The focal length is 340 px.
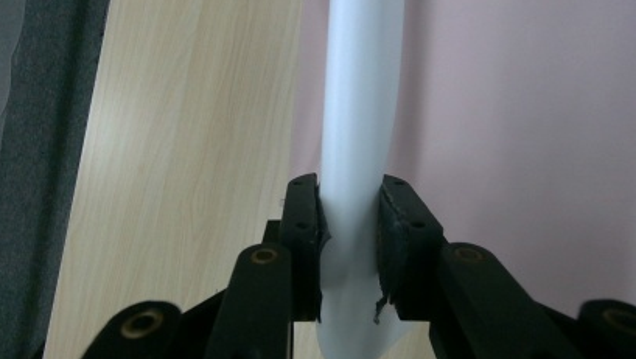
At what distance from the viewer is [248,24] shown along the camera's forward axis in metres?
0.351

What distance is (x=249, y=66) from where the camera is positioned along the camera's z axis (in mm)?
351

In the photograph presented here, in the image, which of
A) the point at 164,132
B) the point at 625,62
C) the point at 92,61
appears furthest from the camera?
the point at 92,61

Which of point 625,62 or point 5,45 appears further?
point 5,45

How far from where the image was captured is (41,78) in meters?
1.223

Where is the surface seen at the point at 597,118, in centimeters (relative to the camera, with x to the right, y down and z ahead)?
(23.6, -5.1, 28.1)

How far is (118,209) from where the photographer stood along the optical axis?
389 millimetres

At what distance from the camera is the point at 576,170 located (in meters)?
0.285

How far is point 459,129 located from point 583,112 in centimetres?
10.1

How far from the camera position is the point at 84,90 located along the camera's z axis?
118.7cm

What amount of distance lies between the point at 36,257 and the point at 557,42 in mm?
1634

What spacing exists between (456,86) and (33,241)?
1.552m

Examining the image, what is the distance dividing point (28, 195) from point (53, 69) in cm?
47.5

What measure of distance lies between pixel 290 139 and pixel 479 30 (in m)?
0.200

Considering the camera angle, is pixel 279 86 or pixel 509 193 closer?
pixel 509 193

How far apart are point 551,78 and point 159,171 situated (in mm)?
396

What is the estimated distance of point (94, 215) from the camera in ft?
1.302

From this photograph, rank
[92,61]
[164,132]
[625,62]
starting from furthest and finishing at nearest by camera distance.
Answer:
[92,61]
[164,132]
[625,62]

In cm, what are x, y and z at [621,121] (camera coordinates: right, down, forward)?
(25.2, -4.8, 27.8)

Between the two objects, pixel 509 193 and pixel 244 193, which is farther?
pixel 244 193

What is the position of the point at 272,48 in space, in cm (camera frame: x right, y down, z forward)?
(-4.6, -13.4, 34.6)

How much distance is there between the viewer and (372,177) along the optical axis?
0.316 feet

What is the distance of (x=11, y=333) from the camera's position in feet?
4.215
